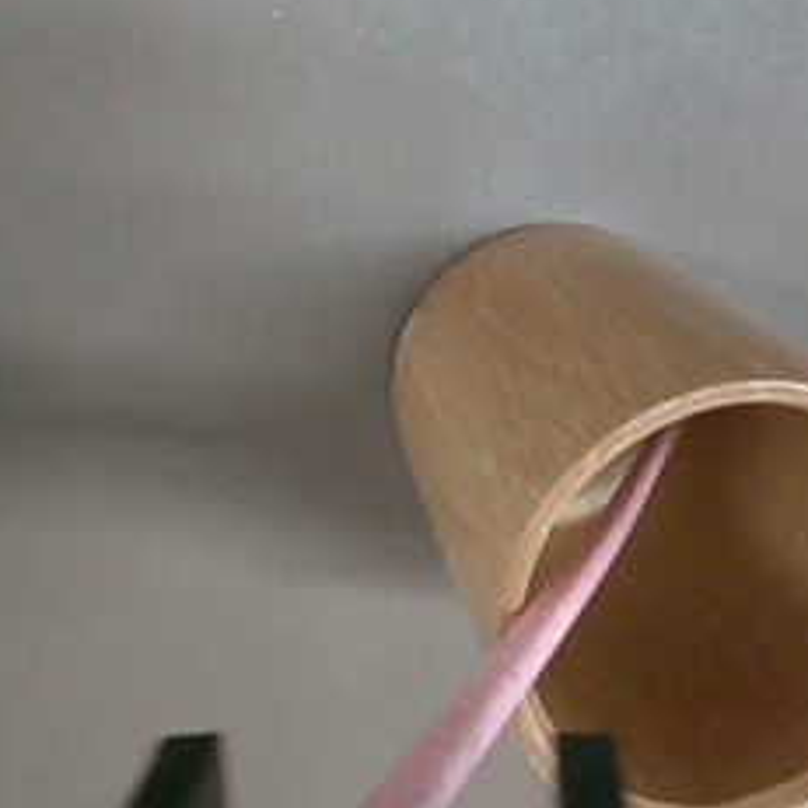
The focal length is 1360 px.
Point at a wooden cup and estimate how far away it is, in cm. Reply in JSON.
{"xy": [767, 641], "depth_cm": 25.3}
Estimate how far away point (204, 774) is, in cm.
15.0
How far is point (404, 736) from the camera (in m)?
0.343
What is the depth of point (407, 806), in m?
0.154
